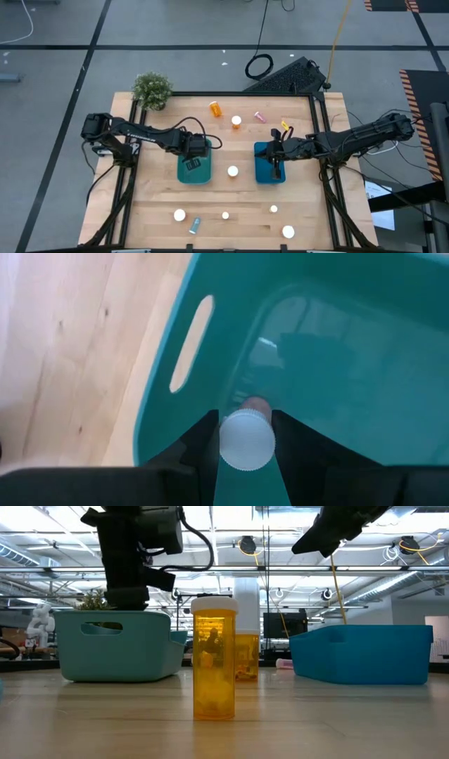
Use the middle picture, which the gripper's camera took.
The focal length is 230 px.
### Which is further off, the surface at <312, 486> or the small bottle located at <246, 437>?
the small bottle located at <246, 437>

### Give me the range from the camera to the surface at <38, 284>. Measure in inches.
about 7.9 inches

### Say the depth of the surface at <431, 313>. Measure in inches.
about 4.4 inches

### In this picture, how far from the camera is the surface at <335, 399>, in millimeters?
about 146 millimeters

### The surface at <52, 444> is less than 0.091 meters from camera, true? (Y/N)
N

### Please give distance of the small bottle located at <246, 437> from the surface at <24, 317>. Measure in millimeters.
about 243 millimeters

